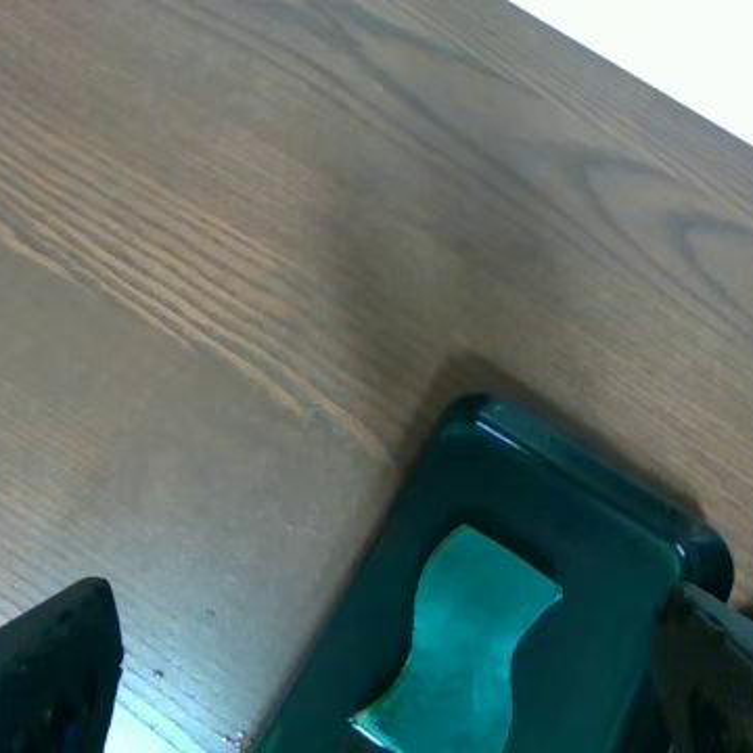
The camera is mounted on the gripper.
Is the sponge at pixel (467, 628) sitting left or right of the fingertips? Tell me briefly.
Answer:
Right, no doubt.
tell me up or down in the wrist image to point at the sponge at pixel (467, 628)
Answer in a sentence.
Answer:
Move down in the image.
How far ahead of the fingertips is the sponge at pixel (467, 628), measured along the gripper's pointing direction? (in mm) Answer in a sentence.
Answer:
It's 189 millimeters.
